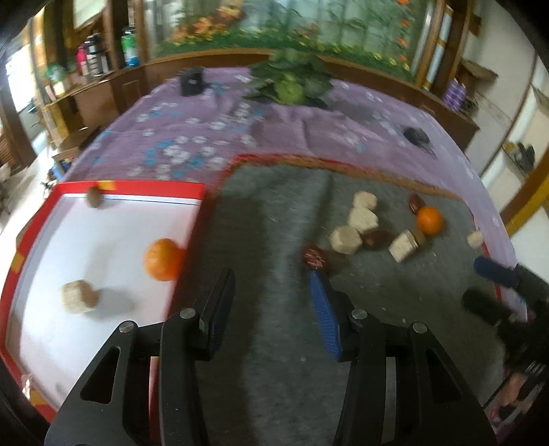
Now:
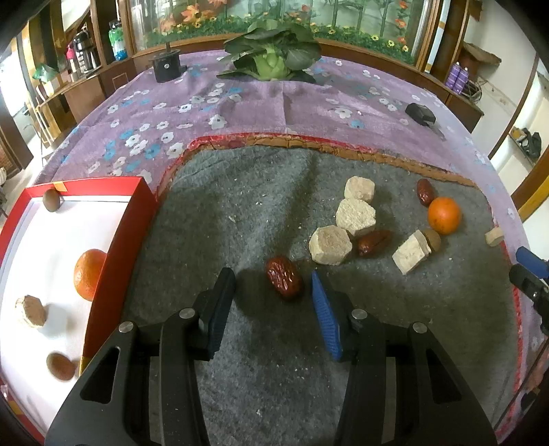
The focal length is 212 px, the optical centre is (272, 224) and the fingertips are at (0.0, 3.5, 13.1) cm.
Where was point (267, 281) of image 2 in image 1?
[303, 263]
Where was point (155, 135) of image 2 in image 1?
[195, 148]
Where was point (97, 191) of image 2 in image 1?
[152, 192]
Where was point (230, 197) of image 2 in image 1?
[270, 204]
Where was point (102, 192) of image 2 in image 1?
[158, 194]
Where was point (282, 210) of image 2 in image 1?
[311, 215]
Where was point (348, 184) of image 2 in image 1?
[356, 197]
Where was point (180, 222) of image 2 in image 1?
[233, 222]
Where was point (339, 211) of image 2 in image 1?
[351, 216]
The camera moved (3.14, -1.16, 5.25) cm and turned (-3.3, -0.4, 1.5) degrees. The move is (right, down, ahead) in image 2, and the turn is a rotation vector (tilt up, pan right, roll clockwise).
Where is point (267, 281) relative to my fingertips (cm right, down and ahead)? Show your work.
Same point in image 1: (303, 263)
Lens distortion: small
Corrected for the turn = (303, 263) rotated by (3.3, 0.4, -1.5) degrees = (305, 250)
Disparity in x = 305 - 267 = 38 px
Pixels from centre = 305 - 272 = 33 px
Depth = (focal length * move right - pixels from centre * move ahead) / disparity = (212 * 3.14 - 33 * 5.25) / 38 = (665.68 - 173.25) / 38 = 492.43 / 38 = 13.0 cm
Right of the camera = (x - centre x) * depth / focal length = (267 - 272) * 13.0 / 212 = -0.3 cm
Down from the camera = (y - centre y) * depth / focal length = (281 - 224) * 13.0 / 212 = 3.5 cm
Offset = (right, down, depth) - fingertips = (-0.3, 3.5, 13.0) - (0.0, 3.5, 13.1) = (-0.3, 0.0, -0.1) cm
If I closed now, would that point be between the fingertips? yes
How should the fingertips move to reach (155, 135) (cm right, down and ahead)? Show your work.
Same point in image 1: (195, 148)
Lens distortion: too large to triangulate
Depth ~ 20.8 cm
Right of the camera ~ -13.8 cm
Down from the camera ~ -10.5 cm
Offset = (right, down, depth) - fingertips = (-13.8, -10.5, 20.8) - (0.0, 3.5, 13.1) = (-13.8, -14.0, 7.7) cm
If I closed now, would that point be between the fingertips? no
